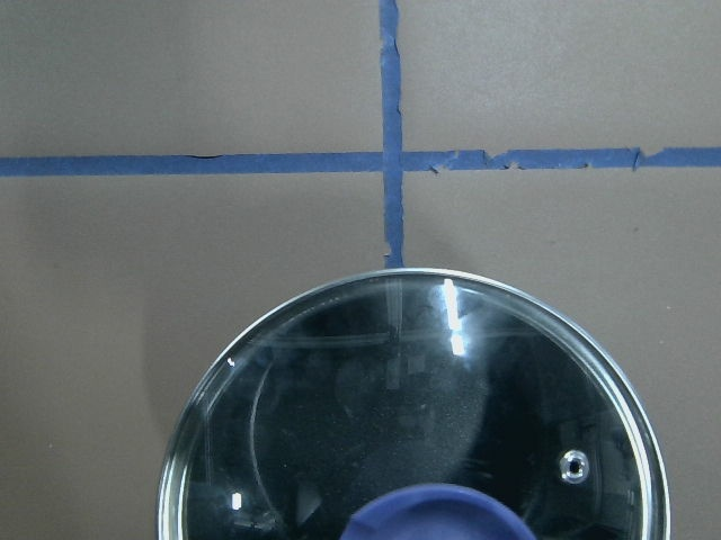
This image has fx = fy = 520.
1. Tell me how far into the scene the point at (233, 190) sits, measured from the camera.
26.9 centimetres.
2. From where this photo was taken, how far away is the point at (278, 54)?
26.8 centimetres.
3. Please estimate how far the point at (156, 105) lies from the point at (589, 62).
22.3 centimetres.
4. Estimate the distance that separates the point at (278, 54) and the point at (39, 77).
12.3 centimetres.
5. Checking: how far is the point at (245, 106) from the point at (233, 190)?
4.4 centimetres.
